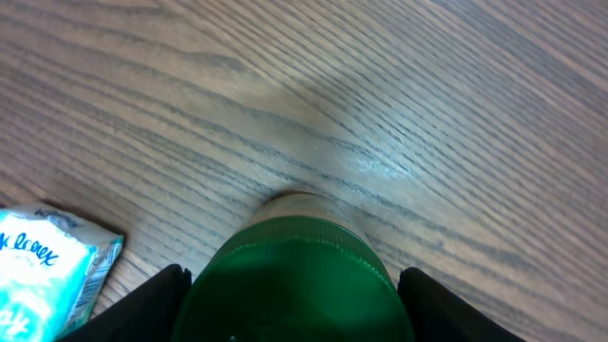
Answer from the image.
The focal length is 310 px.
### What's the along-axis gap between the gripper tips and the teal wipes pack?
Looks like 4.0 cm.

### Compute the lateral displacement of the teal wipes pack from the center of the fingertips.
Probably 11.1 cm to the left.

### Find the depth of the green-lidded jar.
The camera is 7.6 cm from the green-lidded jar.

